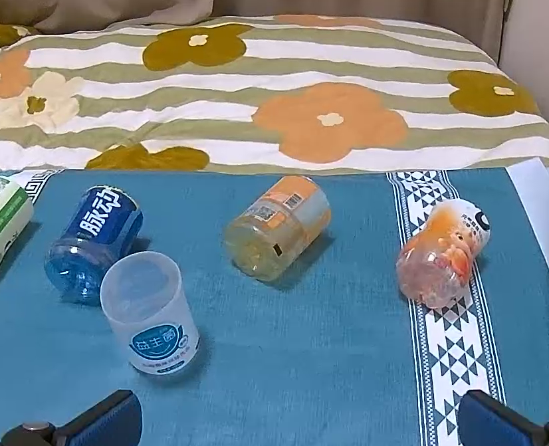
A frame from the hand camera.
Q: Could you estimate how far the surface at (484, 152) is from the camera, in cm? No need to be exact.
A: 83 centimetres
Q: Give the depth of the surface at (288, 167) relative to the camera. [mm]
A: 842 millimetres
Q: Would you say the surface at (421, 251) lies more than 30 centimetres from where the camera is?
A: Yes
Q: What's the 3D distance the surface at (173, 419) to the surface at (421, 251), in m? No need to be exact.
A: 0.22 metres
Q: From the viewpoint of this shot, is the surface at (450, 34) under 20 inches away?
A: No
